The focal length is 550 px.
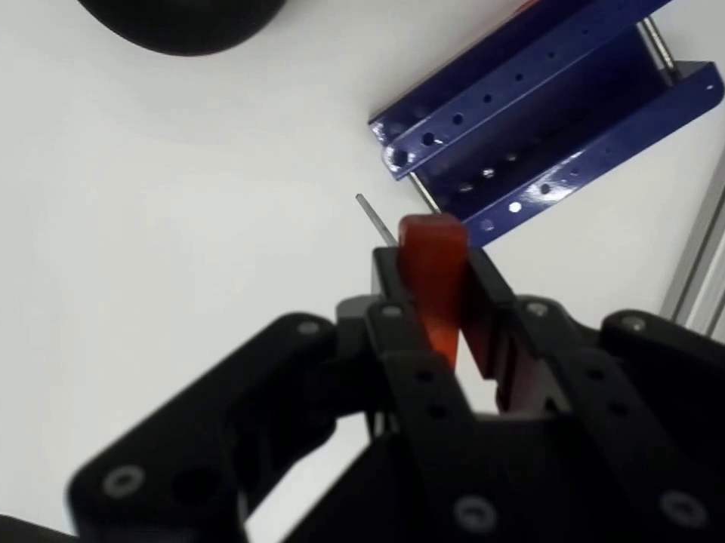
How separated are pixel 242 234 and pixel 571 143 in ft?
0.850

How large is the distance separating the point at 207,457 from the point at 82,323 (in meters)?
0.476

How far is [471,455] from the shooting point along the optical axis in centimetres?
7.9

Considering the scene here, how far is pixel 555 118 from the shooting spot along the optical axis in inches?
15.64

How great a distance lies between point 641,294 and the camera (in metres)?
0.479

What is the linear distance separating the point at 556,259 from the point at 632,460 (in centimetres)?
41.3

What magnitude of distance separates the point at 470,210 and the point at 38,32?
0.344m

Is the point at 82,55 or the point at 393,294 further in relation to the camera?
the point at 82,55

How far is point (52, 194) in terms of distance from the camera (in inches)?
17.76

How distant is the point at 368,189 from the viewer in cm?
43.8

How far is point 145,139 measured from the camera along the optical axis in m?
0.431

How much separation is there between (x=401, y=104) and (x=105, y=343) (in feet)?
1.134

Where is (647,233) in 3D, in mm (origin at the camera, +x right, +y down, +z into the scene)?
(232, -31, 460)

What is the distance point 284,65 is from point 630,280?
332 mm

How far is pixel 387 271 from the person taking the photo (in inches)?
5.98

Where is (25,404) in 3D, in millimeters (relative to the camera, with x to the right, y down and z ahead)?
(-333, 132, 536)

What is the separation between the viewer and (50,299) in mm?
489

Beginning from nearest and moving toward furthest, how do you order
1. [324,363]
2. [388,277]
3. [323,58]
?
[324,363]
[388,277]
[323,58]

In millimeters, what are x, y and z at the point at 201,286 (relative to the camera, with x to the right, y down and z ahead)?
(-141, 13, 478)

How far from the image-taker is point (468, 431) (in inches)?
3.31

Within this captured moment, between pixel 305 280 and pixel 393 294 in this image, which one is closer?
pixel 393 294

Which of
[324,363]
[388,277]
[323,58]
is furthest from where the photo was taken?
[323,58]

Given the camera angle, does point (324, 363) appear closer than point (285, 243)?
Yes
